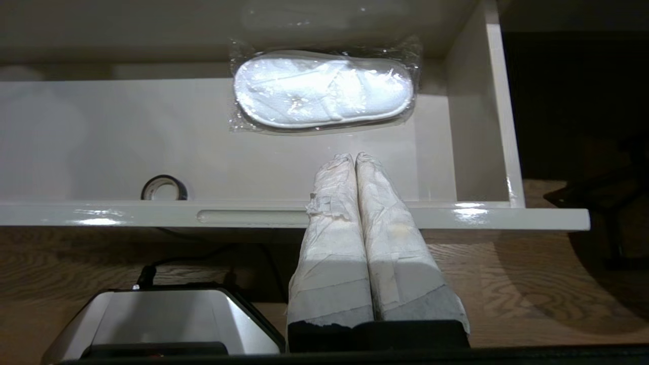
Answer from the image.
1. What's the distance from my viewpoint to pixel (265, 51) in centimetres?
around 52.0 cm
2. Looking at this photo, is pixel (150, 310) farther from the camera than pixel (120, 43)?
yes
3. Tell me if pixel (352, 145) is beyond 30 cm from the camera.
yes
4. What's the camera's distance to pixel (53, 168) in centimetres?
around 51.0 cm
5. Pixel (265, 51) and pixel (53, 168): distance in centimetres?
around 38.1 cm
6. the depth at pixel (88, 334) in centimetres?
around 58.0 cm
